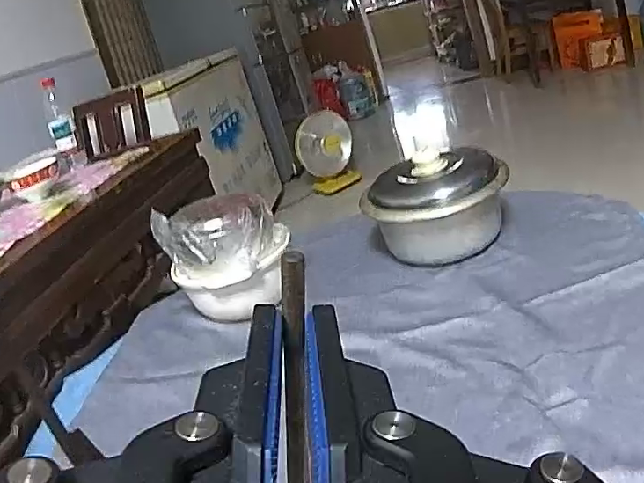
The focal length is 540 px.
Input: Which direction, left or right, would a camera pan that heads away from the metal pot at (x=435, y=207)?
A) right
B) left
Output: B
Input: Which half of the photo should I crop off to remove the metal pot at (x=435, y=207), left or right?
A) right
B) left
Output: A
Input: Would the grey cloth at (x=577, y=337) sit on the left once the photo is rotated through 180 degrees?
A) yes
B) no
Output: A
